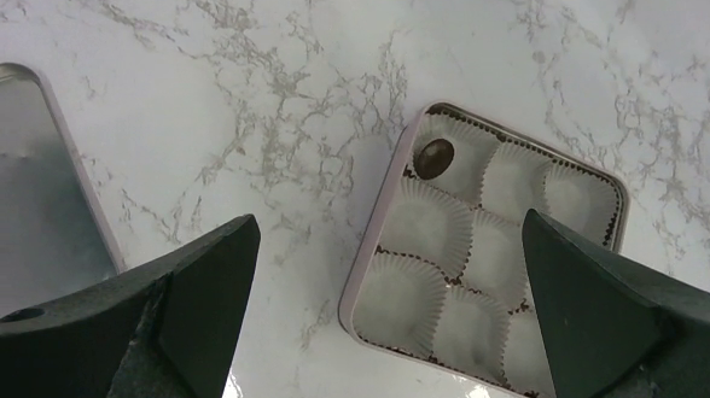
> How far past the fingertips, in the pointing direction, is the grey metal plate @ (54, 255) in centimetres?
roughly 7.7 cm
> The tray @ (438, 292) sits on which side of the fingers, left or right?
right
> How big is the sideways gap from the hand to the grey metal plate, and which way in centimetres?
left: 22.9 cm
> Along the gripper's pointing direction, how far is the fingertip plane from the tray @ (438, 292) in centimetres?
roughly 6.8 cm
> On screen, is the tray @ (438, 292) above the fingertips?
no
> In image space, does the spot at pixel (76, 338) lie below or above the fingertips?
below
